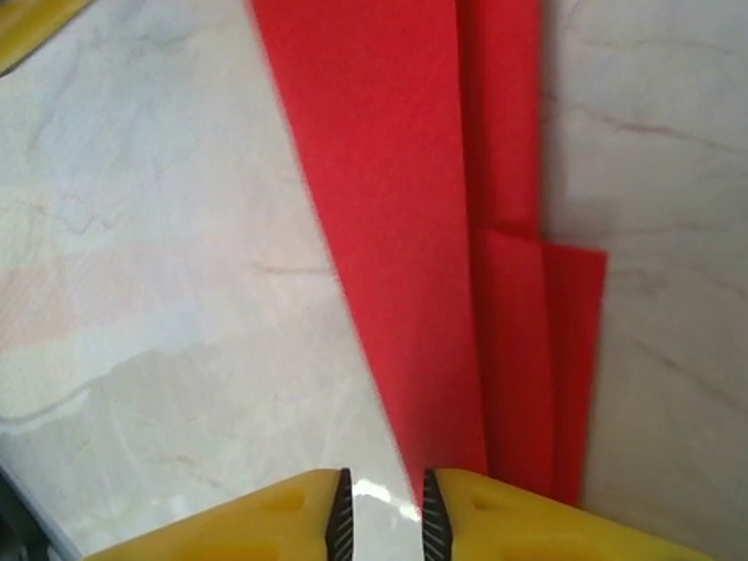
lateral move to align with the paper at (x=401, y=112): Right: 0.2 centimetres
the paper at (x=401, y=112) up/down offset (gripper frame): Up: 5.1 centimetres
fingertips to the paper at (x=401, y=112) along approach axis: 2.3 centimetres
